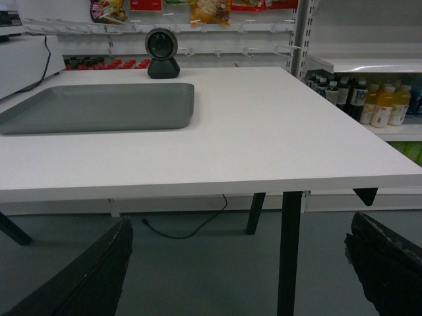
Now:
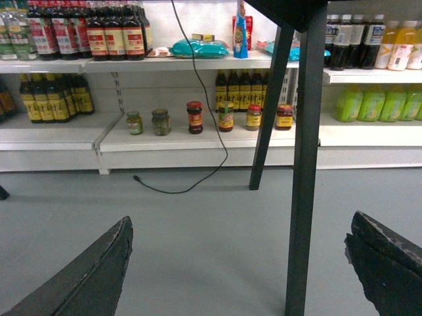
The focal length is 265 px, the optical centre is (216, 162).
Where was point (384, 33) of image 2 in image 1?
[366, 96]
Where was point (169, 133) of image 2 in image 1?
hidden
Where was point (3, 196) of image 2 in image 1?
[26, 241]
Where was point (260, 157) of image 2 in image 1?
[255, 211]
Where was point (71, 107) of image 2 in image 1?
hidden
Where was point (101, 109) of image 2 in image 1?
hidden
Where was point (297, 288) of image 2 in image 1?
out of view
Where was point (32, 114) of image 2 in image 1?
hidden
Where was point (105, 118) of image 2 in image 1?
hidden
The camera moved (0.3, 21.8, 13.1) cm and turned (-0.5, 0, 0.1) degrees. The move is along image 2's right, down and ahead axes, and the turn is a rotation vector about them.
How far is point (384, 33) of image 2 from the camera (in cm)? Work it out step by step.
Match in image 1: (366, 96)
Lens distortion: small
With the camera's turn undone = (366, 96) rotated by (0.5, 0, -0.1) degrees = (366, 93)
Parallax in y = 93 - 33 = 60 px
Pixels from centre = 93 - 162 = -69 px
Depth = (focal length * move down - pixels from centre * move ahead) / parallax = (265 * 21.8 - (-69) * 13.1) / 60 = (5777 - (-903.9)) / 60 = 6680.9 / 60 = 111.3 cm
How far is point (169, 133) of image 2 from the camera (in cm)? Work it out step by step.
Match in image 1: hidden, so can't triangulate
Estimated depth ~ 122.9 cm
